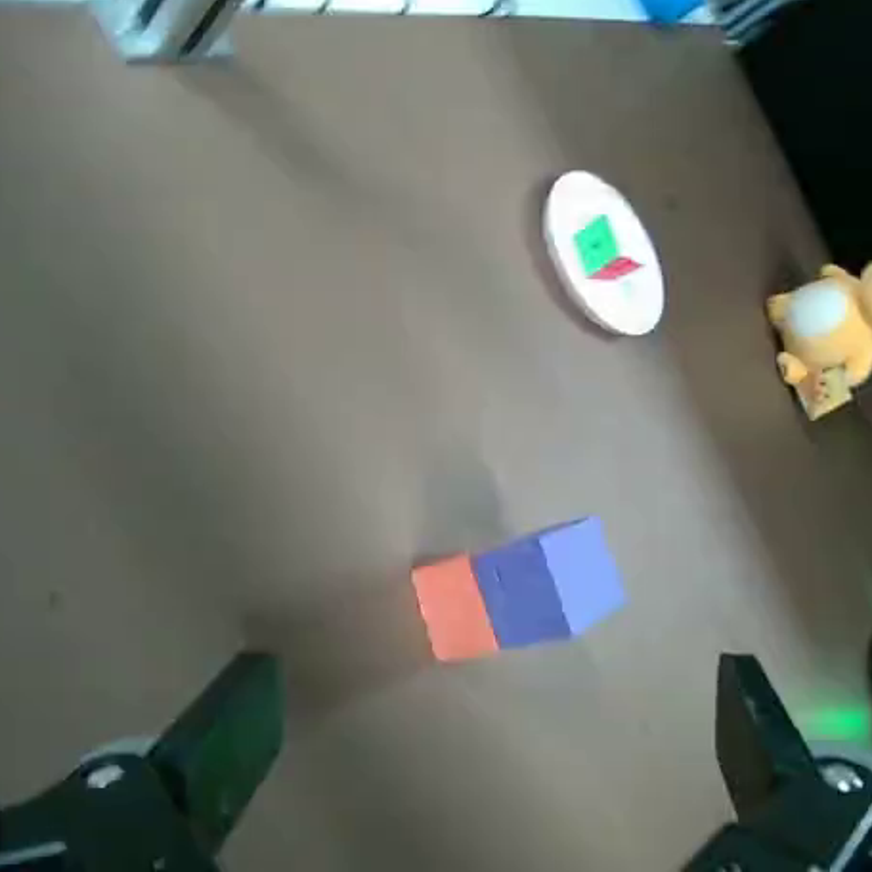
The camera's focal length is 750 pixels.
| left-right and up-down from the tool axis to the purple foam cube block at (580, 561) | Right: 0.026 m / down: 0.067 m |
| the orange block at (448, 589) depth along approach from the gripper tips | 0.309 m |
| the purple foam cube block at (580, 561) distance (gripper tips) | 0.288 m |
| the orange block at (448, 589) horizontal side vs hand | Left |
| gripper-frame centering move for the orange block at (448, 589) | Left: 0.057 m / down: 0.096 m |
